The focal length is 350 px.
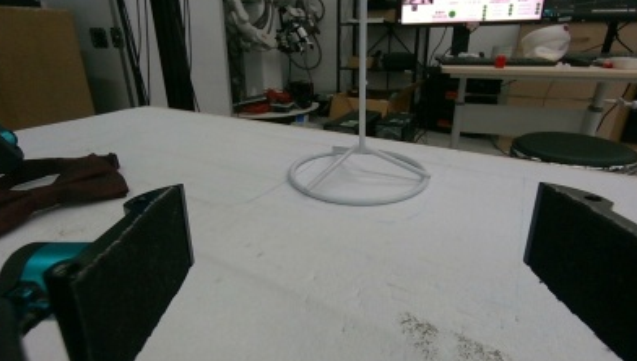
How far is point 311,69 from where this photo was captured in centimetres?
367.3

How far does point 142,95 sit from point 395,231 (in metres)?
1.444

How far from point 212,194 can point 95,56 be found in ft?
7.918

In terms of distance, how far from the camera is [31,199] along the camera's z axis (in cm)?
28.1

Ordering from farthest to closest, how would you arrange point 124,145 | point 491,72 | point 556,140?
point 491,72, point 556,140, point 124,145

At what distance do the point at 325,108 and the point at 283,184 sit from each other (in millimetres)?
3165

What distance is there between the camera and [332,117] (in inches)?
119.44

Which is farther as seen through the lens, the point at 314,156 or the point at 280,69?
the point at 280,69

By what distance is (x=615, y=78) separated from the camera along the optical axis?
3.770 ft

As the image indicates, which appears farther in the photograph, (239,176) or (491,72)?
(491,72)

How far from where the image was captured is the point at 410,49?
3.163 m

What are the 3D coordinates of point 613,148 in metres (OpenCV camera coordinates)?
(0.849, -0.091, 1.005)

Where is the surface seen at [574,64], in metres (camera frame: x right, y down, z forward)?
(1.010, -0.459, 1.381)

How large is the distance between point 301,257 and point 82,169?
0.243 metres

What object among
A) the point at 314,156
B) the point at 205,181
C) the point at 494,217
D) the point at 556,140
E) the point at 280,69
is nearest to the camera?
the point at 494,217

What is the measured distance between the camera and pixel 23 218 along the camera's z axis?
273mm

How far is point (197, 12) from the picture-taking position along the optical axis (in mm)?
2448

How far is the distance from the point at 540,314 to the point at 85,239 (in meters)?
0.290

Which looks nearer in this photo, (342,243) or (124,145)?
(342,243)

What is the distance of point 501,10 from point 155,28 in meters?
1.422

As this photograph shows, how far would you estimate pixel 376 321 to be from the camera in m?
0.178

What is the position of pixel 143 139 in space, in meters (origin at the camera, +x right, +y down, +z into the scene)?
(-0.239, -0.057, 0.483)

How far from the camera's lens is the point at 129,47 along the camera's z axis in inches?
55.26
